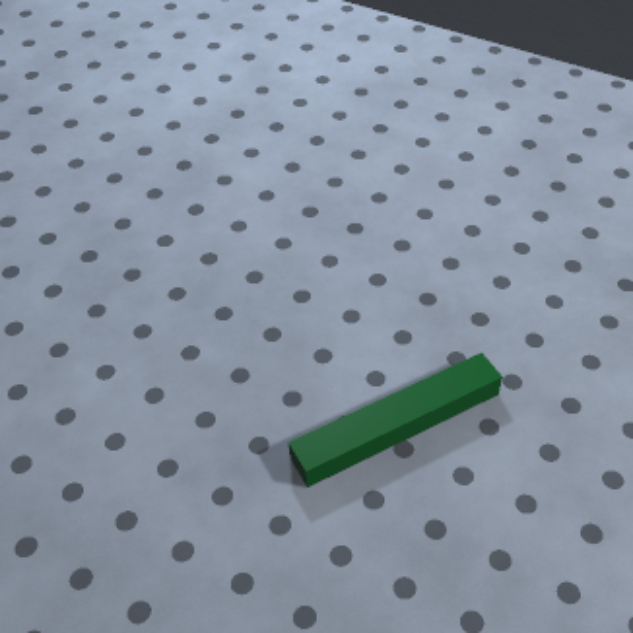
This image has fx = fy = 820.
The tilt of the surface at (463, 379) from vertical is 90°.
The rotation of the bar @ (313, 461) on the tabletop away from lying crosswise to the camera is 28°.
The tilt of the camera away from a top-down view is 41°.
